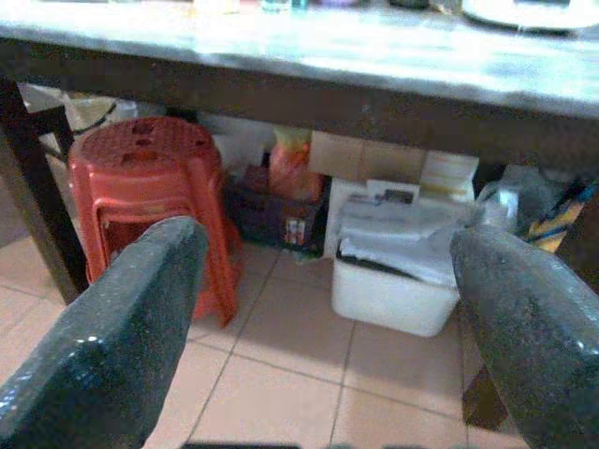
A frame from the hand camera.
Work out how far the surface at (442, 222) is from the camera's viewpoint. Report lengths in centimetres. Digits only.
95.6
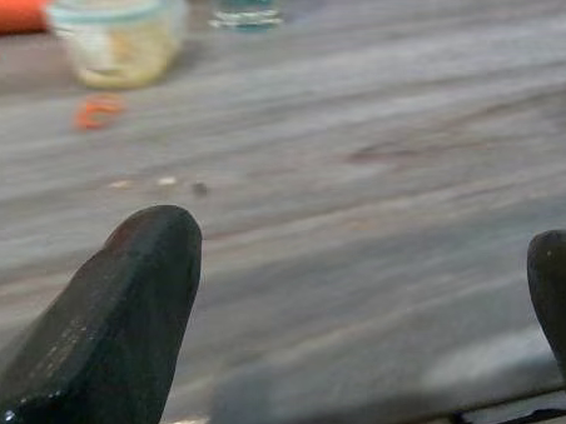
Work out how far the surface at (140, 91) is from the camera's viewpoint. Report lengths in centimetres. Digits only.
30.4
